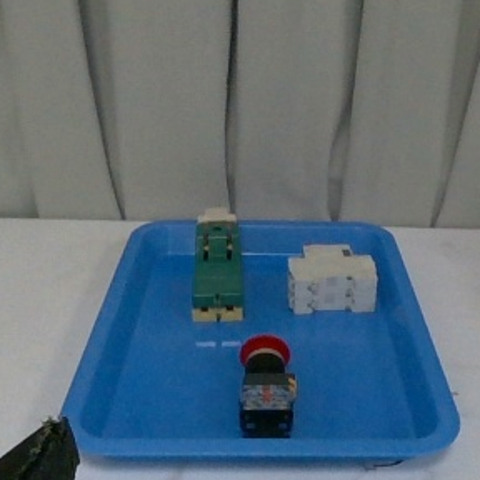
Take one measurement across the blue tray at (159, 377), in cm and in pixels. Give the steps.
True span ≈ 26.4 cm
Opposite edges: (89, 339), (431, 342)
Span in pixels = √((431 - 89)² + (342 - 339)²) = 342 px
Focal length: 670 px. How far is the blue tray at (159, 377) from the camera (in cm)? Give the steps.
Depth = focal length × true span / span in pixels = 670 × 26.4 / 342 = 51.7 cm
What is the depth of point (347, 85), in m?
0.647
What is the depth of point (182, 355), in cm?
54.7
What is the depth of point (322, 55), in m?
0.627
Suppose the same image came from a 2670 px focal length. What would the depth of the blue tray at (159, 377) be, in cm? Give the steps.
Depth = focal length × true span / span in pixels = 2670 × 26.4 / 342 = 206.1 cm
